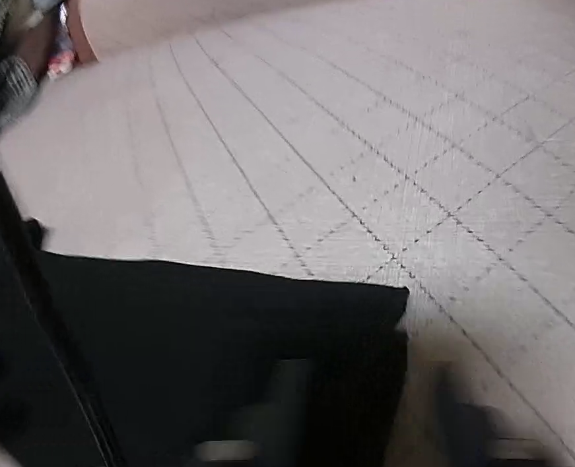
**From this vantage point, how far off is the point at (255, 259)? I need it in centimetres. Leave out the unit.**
21.1

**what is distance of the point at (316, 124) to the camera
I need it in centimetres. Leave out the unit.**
27.0

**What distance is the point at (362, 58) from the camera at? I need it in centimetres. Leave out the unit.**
31.6

